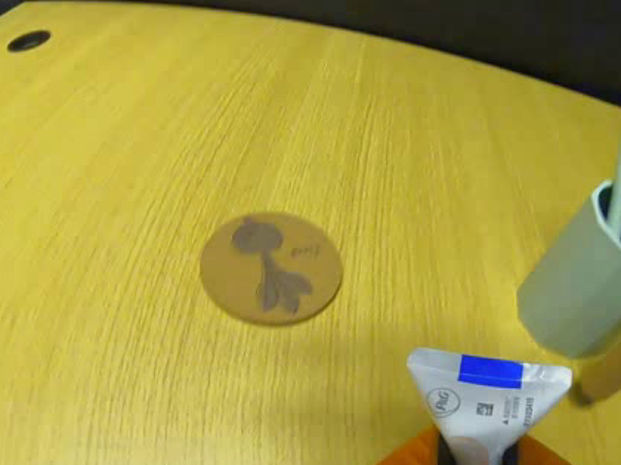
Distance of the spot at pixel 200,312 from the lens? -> Approximately 25.9cm.
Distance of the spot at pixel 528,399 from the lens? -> Approximately 12.1cm.
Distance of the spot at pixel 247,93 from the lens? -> Approximately 42.3cm.
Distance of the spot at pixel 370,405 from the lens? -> Approximately 22.6cm.
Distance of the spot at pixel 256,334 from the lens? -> Approximately 25.2cm.
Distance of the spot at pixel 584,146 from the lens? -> Approximately 43.9cm.
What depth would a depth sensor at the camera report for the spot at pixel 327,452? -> Approximately 20.6cm.
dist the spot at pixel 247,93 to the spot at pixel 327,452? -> Approximately 34.5cm.
